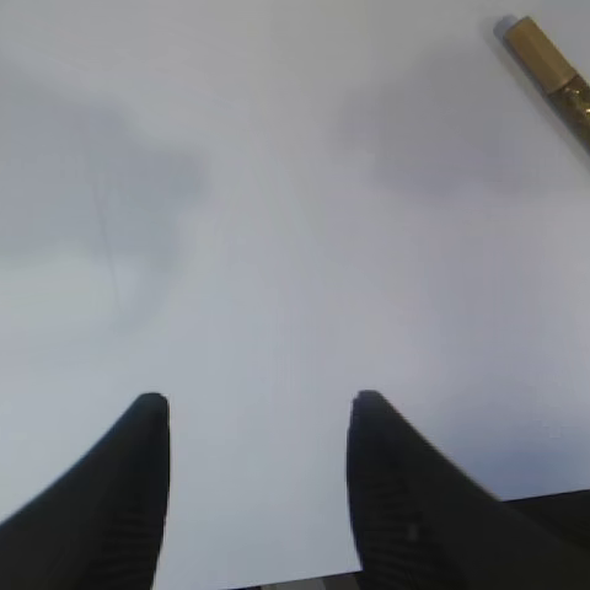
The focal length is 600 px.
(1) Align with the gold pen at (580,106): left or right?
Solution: Right
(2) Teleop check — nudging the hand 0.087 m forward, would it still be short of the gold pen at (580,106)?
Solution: Yep
